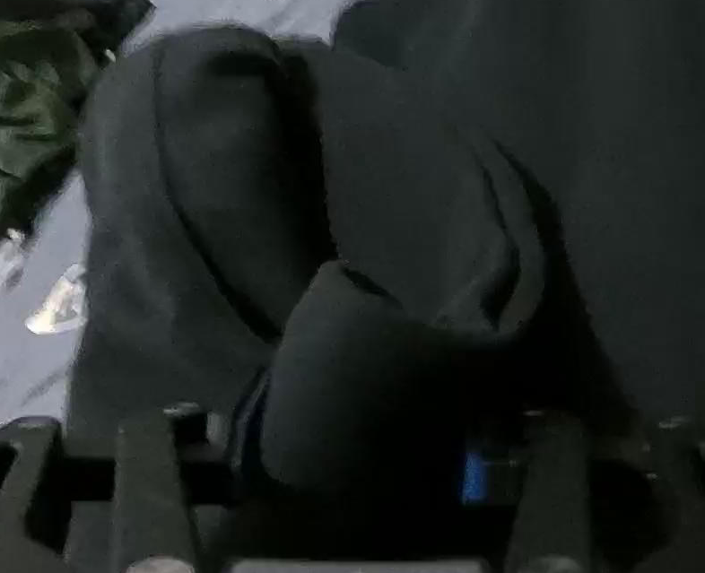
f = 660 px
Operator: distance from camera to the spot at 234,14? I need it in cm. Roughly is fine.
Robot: 53 centimeters
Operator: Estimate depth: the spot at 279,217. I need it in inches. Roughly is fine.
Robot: 7 inches
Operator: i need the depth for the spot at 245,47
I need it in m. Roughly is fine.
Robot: 0.21 meters
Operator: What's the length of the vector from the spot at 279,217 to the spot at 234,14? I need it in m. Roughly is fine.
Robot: 0.42 meters
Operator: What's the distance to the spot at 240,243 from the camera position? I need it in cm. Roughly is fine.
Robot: 18 centimeters
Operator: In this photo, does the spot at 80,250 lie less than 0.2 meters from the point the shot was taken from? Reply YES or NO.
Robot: NO
